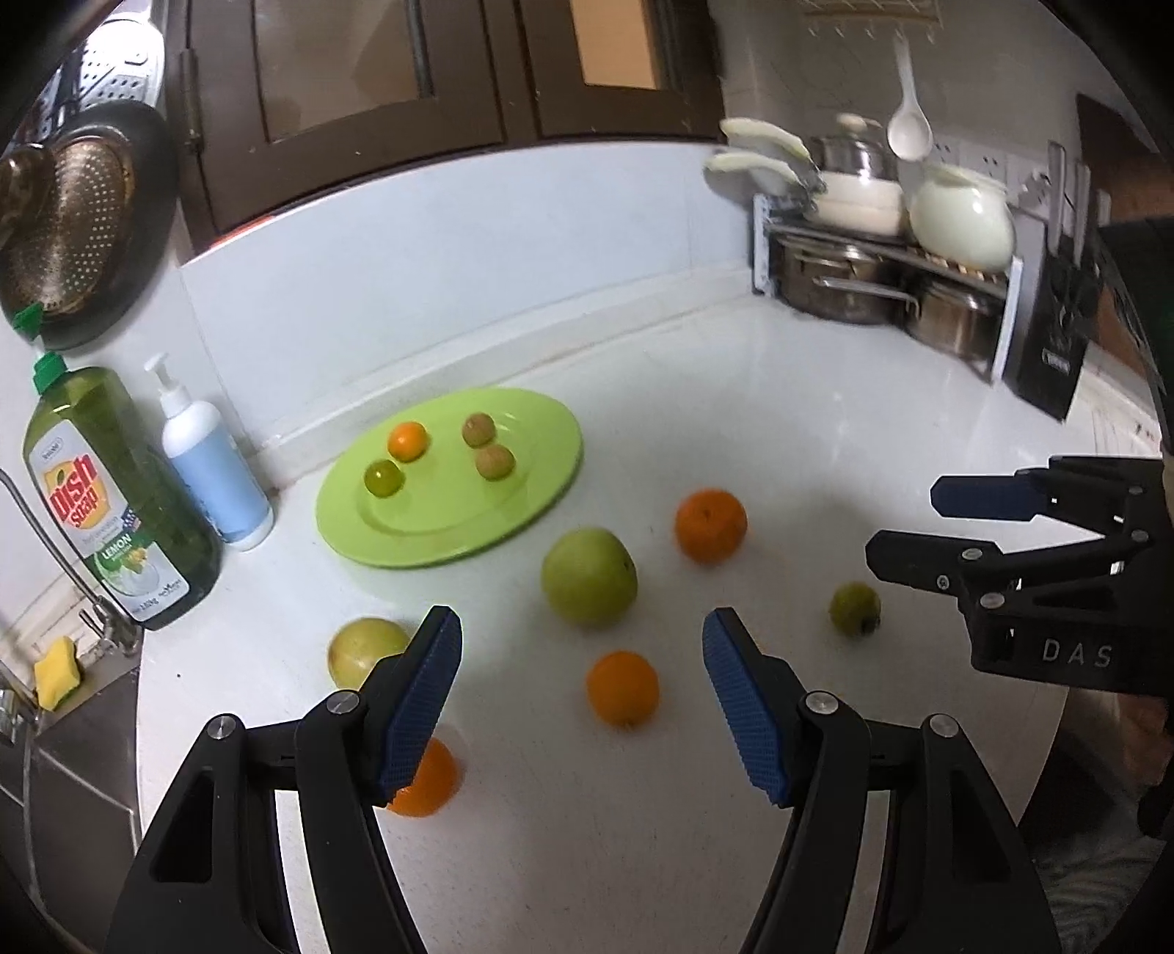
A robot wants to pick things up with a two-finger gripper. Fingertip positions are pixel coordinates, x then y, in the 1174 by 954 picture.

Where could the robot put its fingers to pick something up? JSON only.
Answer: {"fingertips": [[567, 705], [682, 690]]}

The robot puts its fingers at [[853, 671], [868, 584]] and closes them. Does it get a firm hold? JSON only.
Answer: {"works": true}

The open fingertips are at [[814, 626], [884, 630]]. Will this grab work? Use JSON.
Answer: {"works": true}

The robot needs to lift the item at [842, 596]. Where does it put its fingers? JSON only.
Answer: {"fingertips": [[810, 599], [887, 643]]}

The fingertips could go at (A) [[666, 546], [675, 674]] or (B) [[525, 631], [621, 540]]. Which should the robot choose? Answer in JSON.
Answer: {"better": "B", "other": "misses"}

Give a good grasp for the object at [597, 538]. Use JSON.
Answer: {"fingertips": [[528, 603], [656, 580]]}

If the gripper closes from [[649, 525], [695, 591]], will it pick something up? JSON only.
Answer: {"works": false, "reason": "slips"}

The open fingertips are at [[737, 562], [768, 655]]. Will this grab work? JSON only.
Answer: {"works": false, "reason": "finger_hits_object"}

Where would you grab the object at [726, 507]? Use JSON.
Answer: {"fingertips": [[663, 539], [754, 546]]}

